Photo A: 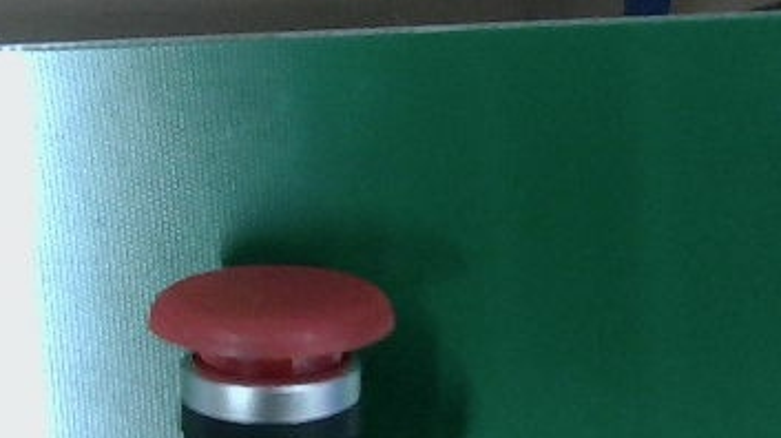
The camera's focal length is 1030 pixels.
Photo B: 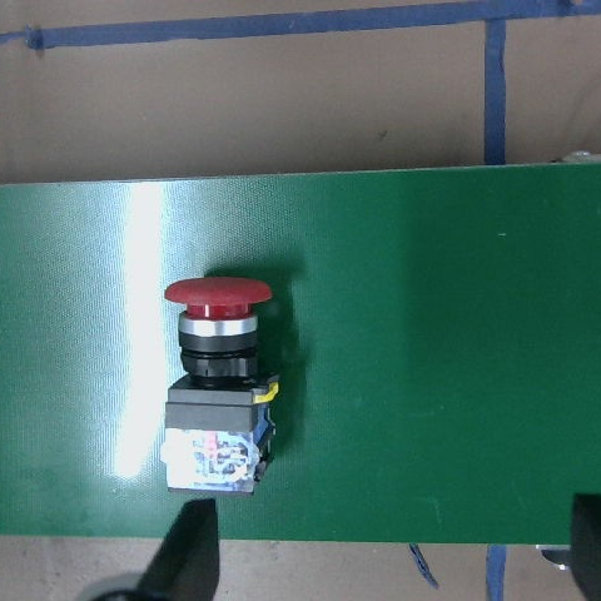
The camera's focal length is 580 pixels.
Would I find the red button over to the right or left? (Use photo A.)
left
